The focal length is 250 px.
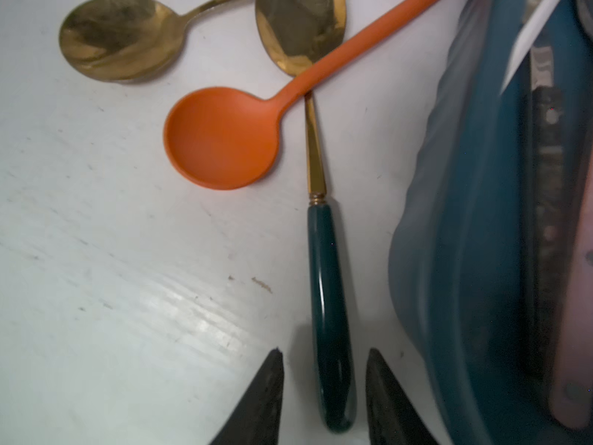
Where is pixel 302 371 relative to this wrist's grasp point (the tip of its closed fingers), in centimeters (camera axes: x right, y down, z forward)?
(-0.5, 0.9, 1.2)

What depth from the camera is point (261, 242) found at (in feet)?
0.36

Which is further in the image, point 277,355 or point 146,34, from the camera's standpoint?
point 146,34

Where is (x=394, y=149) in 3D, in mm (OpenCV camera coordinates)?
(46, -31, 112)

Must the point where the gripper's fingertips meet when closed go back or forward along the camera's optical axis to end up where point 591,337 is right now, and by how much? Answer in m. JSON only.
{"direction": "back", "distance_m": 0.020}

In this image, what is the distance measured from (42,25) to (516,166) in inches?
8.62

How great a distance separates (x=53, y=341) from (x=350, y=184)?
13.8 cm

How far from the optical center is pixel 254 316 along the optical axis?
0.11 meters

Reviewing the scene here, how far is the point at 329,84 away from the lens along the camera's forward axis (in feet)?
0.38

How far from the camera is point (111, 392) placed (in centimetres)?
10.9

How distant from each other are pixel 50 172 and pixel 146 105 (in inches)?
1.88

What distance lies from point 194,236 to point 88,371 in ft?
0.21

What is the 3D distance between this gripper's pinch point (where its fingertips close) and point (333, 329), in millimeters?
13

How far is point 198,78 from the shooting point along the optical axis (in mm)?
117

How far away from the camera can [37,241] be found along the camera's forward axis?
0.11 metres

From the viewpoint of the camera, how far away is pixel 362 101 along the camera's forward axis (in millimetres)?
114

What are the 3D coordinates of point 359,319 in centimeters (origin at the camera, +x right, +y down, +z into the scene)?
(2.8, 4.0, 10.7)

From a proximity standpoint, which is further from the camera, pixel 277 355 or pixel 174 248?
pixel 174 248

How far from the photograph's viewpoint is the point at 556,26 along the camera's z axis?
0.10 m

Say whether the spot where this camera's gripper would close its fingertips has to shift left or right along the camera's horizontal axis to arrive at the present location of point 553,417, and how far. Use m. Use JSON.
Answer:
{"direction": "right", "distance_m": 0.081}

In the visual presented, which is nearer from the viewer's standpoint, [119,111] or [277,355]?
[277,355]

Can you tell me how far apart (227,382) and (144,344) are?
3.8 cm

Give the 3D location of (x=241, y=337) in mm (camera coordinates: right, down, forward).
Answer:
(-23, 46, 109)

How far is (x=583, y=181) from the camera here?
0.284ft

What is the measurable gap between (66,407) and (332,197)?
5.33 inches
